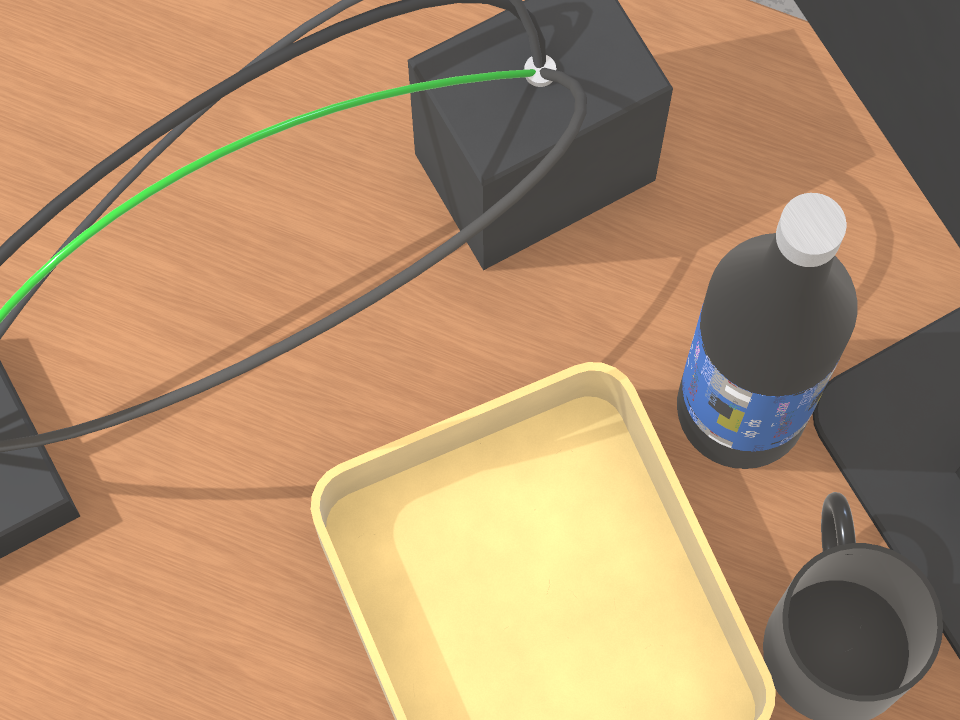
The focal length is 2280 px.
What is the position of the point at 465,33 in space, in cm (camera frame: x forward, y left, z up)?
(124.0, 0.8, 17.8)

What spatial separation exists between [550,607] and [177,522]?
0.717 ft

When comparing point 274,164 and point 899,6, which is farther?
point 274,164

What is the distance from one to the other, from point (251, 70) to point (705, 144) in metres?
0.329

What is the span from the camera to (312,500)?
125.0cm

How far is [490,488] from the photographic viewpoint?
1.305 m

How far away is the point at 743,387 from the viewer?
3.827ft

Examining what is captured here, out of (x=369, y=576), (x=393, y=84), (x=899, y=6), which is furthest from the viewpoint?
(x=393, y=84)

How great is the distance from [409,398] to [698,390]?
0.184 meters

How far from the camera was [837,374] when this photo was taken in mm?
1328

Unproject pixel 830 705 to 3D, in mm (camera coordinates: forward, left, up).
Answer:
(1214, -187, -184)

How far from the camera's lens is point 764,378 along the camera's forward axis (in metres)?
1.141

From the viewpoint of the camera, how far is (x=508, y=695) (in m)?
1.270

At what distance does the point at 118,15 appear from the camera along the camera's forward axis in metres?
1.397

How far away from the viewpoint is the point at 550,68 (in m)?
1.228

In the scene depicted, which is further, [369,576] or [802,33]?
[802,33]

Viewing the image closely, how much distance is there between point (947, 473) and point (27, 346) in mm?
538

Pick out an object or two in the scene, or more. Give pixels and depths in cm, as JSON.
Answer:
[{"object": "mug", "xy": [851, 626], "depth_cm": 128.0}]
